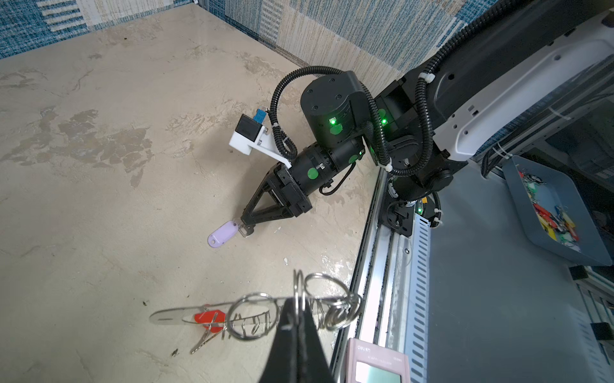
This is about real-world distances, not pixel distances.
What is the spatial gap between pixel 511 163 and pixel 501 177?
4.7 centimetres

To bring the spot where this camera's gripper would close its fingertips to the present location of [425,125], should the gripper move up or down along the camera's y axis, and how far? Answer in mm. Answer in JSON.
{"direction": "up", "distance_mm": 108}

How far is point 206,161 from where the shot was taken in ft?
1.262

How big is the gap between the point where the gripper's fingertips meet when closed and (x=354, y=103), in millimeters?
198

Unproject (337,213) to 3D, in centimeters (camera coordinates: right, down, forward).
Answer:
(7.8, 5.1, 41.2)

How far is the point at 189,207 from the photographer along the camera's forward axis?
0.334 metres

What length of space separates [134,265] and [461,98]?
0.426 meters

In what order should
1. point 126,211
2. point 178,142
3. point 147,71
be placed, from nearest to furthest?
point 126,211 → point 178,142 → point 147,71

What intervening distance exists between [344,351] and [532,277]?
0.482 meters

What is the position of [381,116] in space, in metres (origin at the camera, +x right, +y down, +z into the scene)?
(0.101, -0.077, 0.257)

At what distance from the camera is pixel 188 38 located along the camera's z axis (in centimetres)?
55.9

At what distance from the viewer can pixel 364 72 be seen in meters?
0.630

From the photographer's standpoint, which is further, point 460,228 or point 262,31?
point 262,31

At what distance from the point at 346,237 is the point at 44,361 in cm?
39.2

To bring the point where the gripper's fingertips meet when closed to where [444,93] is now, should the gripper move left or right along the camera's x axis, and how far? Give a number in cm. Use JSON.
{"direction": "right", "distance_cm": 14.8}

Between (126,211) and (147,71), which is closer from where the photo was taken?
(126,211)

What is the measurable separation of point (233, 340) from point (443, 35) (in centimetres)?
71.0

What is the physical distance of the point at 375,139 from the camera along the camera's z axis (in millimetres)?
253

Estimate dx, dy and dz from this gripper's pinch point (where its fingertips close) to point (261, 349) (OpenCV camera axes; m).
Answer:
(-0.044, 0.143, 0.175)

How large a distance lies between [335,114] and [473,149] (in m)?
0.233

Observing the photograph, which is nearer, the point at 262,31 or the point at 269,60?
the point at 269,60

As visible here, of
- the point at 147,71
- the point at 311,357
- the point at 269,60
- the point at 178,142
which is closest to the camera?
the point at 311,357

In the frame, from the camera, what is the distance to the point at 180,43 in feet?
1.770

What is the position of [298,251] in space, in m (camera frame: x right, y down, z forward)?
(0.002, 0.101, 0.349)

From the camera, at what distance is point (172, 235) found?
30.7 cm

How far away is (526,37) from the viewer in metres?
0.192

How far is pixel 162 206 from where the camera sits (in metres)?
0.323
